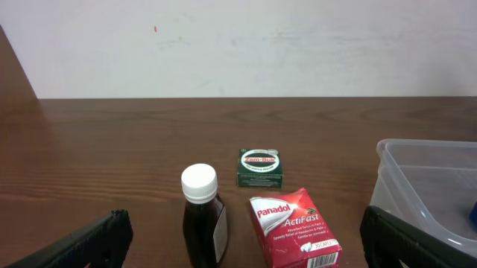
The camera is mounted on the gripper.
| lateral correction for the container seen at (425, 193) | right by 22.3 cm |
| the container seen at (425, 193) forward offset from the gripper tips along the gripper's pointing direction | 15.7 cm |
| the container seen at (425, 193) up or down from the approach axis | down |
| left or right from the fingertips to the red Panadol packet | right |
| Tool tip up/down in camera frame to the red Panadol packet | down |
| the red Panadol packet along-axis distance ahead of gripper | 8.8 cm |
